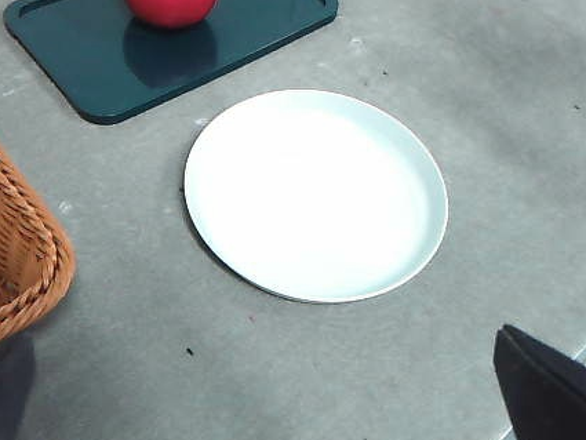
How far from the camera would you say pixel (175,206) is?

Around 43.7 centimetres

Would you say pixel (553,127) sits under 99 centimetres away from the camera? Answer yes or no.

Yes

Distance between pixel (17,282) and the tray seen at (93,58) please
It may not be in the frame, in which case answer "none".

Around 21.8 centimetres

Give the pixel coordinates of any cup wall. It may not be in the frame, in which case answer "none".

none

